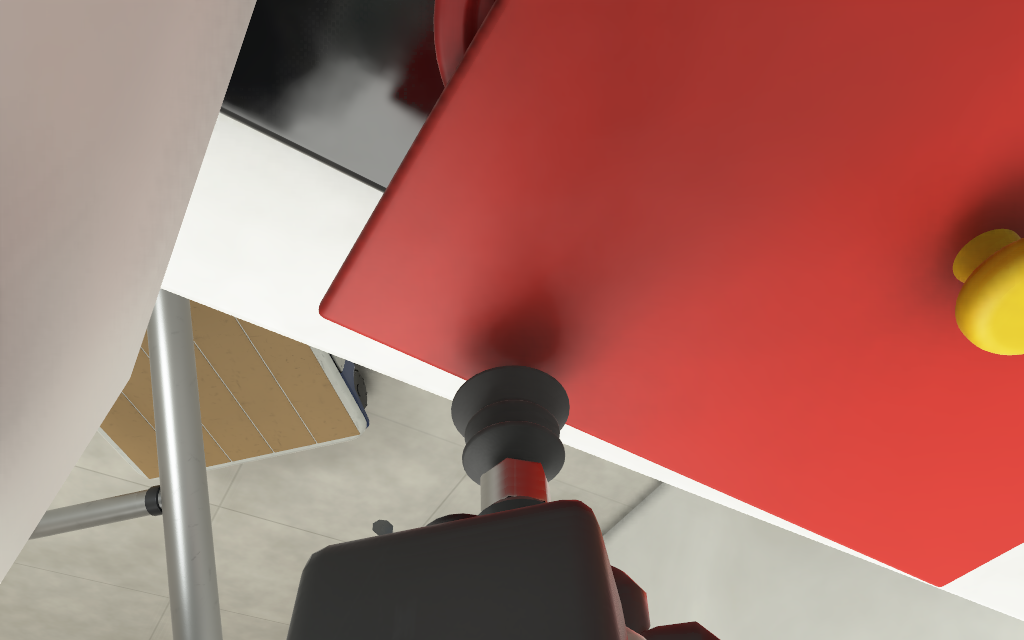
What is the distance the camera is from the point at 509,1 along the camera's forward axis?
9.7 centimetres

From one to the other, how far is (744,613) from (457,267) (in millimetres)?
1401

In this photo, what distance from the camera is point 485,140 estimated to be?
111mm

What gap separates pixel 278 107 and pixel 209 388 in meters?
1.172

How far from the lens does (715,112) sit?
10.9 centimetres

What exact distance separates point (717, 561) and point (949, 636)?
49.5 centimetres

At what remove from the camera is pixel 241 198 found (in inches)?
8.57

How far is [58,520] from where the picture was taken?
2.587 feet

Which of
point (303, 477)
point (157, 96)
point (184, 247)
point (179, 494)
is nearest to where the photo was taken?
point (157, 96)

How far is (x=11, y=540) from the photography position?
3.69 inches

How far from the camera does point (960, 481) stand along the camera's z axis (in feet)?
0.578

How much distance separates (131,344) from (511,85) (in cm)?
8.5

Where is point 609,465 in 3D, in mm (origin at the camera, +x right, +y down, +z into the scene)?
(249, 371, 1624)

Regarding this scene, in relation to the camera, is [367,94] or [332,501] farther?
[332,501]

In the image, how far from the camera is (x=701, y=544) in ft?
4.817

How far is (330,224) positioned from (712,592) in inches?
55.53

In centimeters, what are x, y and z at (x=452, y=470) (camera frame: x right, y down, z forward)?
(-15.0, 38.0, 160.7)

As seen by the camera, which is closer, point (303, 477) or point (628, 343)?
point (628, 343)

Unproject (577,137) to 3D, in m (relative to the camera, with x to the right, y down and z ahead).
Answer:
(0.011, -0.032, 0.111)

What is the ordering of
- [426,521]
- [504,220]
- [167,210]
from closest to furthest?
[167,210] < [504,220] < [426,521]

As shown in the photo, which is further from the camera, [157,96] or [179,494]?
[179,494]

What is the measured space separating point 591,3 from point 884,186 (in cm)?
6.6

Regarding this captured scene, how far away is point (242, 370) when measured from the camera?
3.902 ft
